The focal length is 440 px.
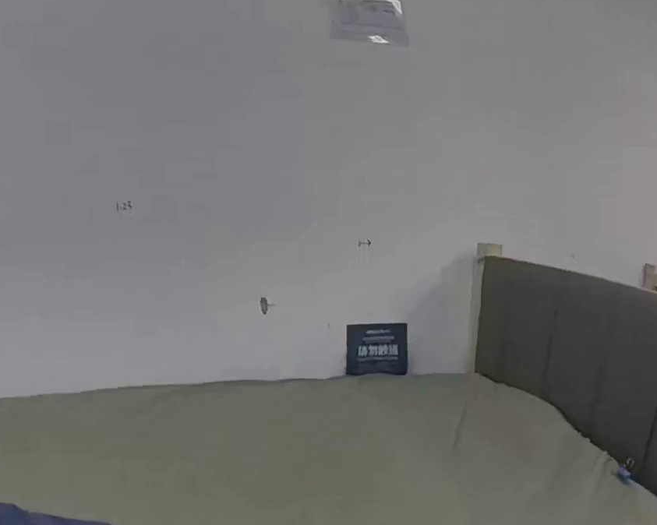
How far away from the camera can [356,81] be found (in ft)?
3.803

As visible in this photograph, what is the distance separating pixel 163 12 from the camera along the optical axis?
1.029 meters

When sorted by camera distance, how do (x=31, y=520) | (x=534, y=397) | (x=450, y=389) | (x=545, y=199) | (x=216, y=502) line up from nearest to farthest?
(x=31, y=520), (x=216, y=502), (x=534, y=397), (x=450, y=389), (x=545, y=199)

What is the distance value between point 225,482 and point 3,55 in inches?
47.57

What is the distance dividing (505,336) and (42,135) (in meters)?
1.244

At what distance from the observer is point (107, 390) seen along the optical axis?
977mm

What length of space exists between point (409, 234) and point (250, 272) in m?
0.439

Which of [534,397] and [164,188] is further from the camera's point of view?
[164,188]

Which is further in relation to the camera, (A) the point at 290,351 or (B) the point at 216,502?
(A) the point at 290,351

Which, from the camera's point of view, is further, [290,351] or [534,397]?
[290,351]

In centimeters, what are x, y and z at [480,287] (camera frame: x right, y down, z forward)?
(41.6, 4.8, 119.9)

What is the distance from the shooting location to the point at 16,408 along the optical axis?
82.2 centimetres

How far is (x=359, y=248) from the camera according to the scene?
1.186 meters

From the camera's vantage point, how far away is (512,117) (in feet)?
4.203

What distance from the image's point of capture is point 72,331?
1002mm

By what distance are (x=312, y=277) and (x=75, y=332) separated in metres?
0.638

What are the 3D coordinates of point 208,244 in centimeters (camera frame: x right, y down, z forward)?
(-29.3, -5.0, 108.6)

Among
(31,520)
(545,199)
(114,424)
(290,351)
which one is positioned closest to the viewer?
(31,520)

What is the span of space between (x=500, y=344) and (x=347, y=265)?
0.434 meters

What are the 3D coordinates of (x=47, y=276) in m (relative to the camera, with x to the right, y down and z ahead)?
(-0.705, 0.002, 0.982)

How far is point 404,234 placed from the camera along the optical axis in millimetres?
1213

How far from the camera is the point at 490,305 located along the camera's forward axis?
1.139m

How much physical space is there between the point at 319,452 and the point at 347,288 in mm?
545
